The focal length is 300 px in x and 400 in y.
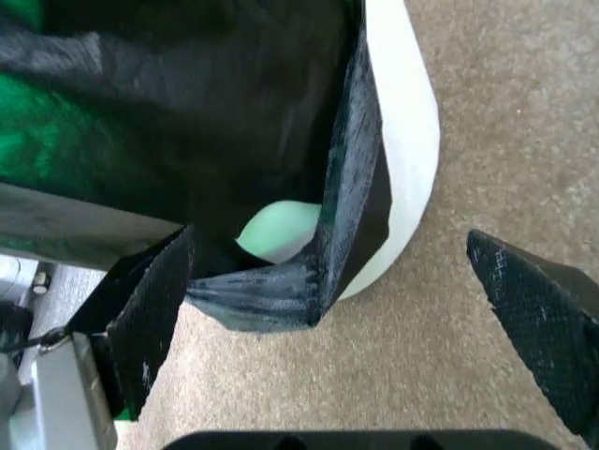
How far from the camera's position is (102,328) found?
67mm

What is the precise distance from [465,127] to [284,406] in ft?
0.798

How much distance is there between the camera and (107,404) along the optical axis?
69mm

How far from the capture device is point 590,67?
200 millimetres

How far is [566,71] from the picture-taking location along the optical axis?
0.209 metres

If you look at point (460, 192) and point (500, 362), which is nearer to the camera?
point (500, 362)

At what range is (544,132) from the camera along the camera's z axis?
207mm

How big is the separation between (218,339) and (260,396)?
98mm

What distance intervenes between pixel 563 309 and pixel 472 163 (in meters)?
0.182

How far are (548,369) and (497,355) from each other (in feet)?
0.421

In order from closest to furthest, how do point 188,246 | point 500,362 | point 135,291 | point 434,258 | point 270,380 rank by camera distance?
point 135,291 → point 188,246 → point 500,362 → point 434,258 → point 270,380

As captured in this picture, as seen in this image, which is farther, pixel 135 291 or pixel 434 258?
pixel 434 258

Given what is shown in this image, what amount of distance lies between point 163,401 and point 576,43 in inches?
20.41

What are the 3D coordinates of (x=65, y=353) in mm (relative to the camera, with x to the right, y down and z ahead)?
(-47, 20, 62)

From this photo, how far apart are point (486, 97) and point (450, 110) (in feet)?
0.089

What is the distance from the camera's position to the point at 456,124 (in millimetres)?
253

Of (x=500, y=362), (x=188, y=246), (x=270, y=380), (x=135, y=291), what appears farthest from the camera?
(x=270, y=380)

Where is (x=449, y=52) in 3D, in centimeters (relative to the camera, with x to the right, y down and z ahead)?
(14.4, -11.9, 27.7)

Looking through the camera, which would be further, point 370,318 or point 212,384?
point 212,384

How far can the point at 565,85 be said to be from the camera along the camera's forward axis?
8.13 inches

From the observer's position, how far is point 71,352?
0.204ft

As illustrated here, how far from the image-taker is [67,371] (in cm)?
6.0

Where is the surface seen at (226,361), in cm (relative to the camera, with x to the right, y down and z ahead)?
(-8.0, 12.1, 36.0)
